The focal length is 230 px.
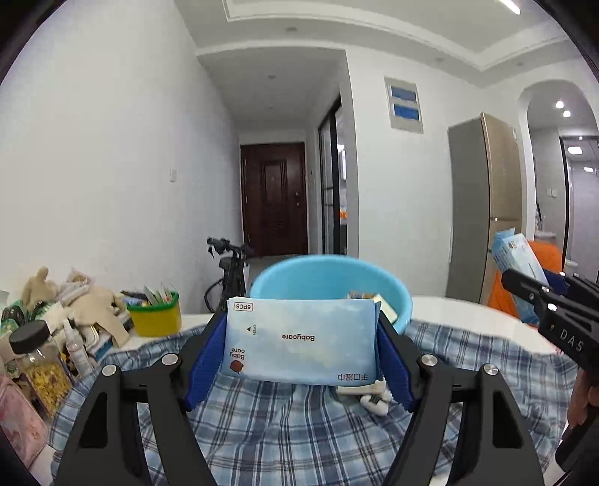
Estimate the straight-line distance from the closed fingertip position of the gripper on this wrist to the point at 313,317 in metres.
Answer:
0.03

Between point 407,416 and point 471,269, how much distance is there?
1806 mm

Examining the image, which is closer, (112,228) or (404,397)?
(404,397)

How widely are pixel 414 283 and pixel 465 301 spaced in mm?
524

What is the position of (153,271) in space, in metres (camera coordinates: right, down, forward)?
(-0.752, 0.096, 1.012)

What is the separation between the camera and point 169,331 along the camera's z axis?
0.48m

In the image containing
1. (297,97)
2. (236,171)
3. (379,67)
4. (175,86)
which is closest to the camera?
(175,86)

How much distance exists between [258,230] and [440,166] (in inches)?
132.20

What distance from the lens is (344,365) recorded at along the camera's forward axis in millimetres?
92

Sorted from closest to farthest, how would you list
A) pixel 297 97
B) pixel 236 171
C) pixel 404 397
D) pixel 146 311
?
pixel 404 397
pixel 146 311
pixel 297 97
pixel 236 171

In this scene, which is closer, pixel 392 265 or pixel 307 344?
pixel 307 344

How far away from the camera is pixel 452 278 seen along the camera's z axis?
1784 millimetres

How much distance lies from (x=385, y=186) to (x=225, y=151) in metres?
2.14

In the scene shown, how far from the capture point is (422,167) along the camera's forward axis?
5.317 feet

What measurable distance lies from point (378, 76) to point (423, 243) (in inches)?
58.80

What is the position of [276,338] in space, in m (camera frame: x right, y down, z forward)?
(-0.010, 0.040, 0.101)

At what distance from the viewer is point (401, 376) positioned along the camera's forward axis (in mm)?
70

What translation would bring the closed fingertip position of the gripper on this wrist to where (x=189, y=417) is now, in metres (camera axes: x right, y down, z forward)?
(-0.159, 0.205, 0.112)

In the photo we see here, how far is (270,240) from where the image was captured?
4373 mm

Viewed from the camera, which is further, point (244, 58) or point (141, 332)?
point (244, 58)

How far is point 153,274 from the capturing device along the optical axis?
101.1 cm

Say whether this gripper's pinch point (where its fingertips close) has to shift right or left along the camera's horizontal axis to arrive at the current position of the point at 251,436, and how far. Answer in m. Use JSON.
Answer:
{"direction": "left", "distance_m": 0.065}

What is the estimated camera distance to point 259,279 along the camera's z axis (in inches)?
18.16

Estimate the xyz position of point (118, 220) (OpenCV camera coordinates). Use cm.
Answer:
(-73.5, -13.2, 71.9)

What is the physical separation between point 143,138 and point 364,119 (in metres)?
1.51

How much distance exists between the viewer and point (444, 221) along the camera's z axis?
1736mm

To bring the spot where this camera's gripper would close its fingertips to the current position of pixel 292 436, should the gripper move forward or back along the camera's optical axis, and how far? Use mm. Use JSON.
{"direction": "forward", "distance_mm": 108}
